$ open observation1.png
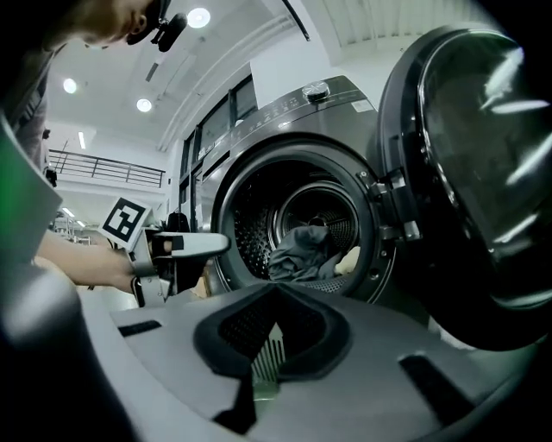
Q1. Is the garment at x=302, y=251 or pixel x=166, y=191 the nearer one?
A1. The garment at x=302, y=251.

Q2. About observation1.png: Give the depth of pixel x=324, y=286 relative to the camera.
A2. Roughly 25.7 cm.

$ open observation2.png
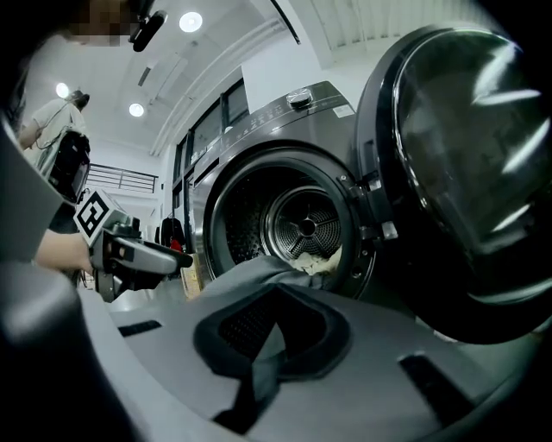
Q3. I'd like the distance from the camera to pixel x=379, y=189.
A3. Roughly 14.0 cm.

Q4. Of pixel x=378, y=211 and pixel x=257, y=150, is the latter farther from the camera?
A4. Yes.

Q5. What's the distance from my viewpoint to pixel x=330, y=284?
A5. Roughly 23.3 cm.

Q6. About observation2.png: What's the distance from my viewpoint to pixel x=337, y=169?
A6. Roughly 23.2 cm.

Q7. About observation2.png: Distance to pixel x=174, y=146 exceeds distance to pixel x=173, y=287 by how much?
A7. Roughly 206.0 cm.

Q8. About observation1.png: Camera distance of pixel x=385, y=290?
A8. Roughly 16.5 cm.

